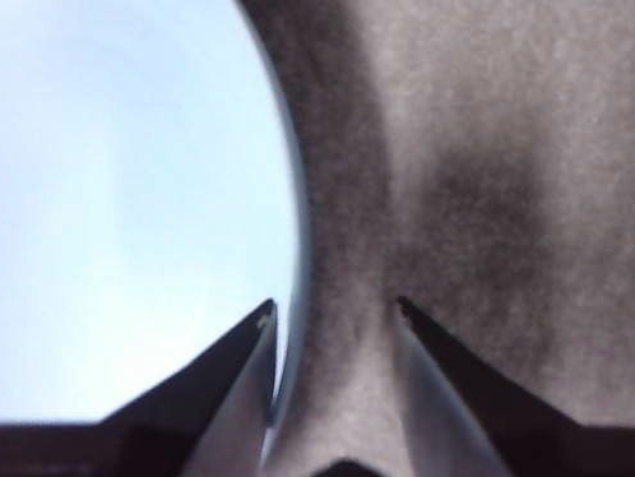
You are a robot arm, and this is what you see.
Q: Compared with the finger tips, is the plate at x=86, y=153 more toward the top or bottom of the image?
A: The plate at x=86, y=153 is closer to the top edge than the finger tips.
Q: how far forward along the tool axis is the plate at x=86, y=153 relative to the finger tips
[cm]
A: Moving straight along its axis, the tool tip reaches the level of the plate at x=86, y=153 after 5.5 centimeters.
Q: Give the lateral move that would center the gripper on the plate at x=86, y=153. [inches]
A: The lateral shift required before the jaws line up with the plate at x=86, y=153 is 3.0 inches to the left.
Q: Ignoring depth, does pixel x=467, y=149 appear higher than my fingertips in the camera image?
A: Yes.
